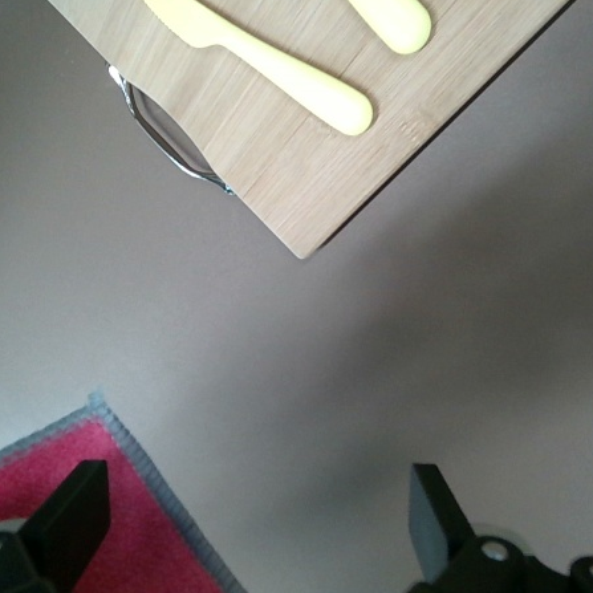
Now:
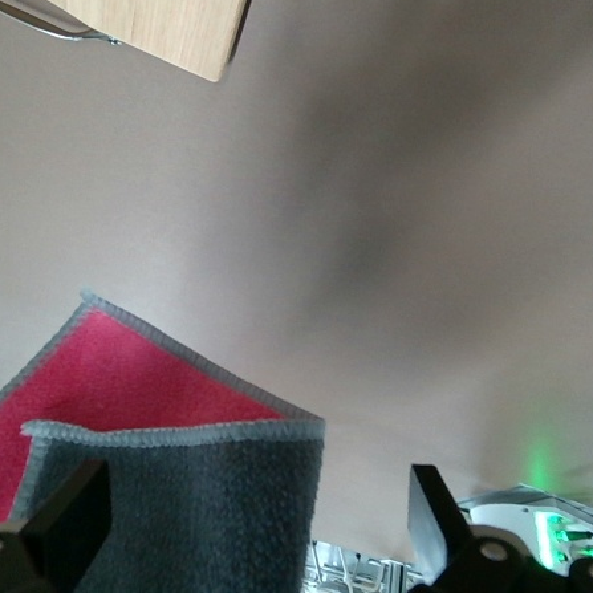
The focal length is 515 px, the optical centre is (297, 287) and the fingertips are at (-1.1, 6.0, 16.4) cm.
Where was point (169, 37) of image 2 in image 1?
[278, 207]
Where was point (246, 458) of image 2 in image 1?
out of view
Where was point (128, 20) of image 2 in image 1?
[250, 180]
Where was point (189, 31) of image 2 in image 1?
[299, 209]
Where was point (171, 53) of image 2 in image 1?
[273, 220]
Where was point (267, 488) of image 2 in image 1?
out of view
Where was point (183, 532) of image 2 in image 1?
out of view
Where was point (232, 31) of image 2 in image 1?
[335, 226]
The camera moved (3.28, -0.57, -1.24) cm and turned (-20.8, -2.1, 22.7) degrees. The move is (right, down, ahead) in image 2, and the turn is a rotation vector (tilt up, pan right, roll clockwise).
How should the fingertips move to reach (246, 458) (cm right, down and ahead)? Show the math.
In image 1: out of view, so can't triangulate
Depth ≈ 15.4 cm
Right of the camera = (x - centre x) × depth / focal length = (246 - 297) × 15.4 / 515 = -1.5 cm
Down from the camera = (y - centre y) × depth / focal length = (458 - 287) × 15.4 / 515 = 5.1 cm
From the fingertips = (right, down, depth) - fingertips = (-1.5, 5.1, 15.4) - (-1.1, 6.0, 16.4) = (-0.4, -0.9, -1.0) cm
If I closed now, would that point be between the fingertips? yes
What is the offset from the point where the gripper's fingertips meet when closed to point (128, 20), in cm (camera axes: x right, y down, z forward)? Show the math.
In image 1: (250, 180)
Lens distortion: small
With the camera's turn undone = (250, 180) rotated by (20.8, 2.1, -22.7) degrees = (180, -6)
Disparity in x = 180 - 128 = 52 px
Pixels from centre = 180 - 297 = -117 px
Depth = (focal length × move right - pixels from centre × move ahead) / disparity = (515 × 3.28 - (-117) × (-1.24)) / 52 = (1689.2 - 145.08) / 52 = 1544.12 / 52 = 29.7 cm
Right of the camera ≈ -9.9 cm
Down from the camera ≈ -15.6 cm
From the fingertips = (right, down, depth) - fingertips = (-9.9, -15.6, 29.7) - (-1.1, 6.0, 16.4) = (-8.8, -21.6, 13.3) cm
If I closed now, would that point be between the fingertips? no
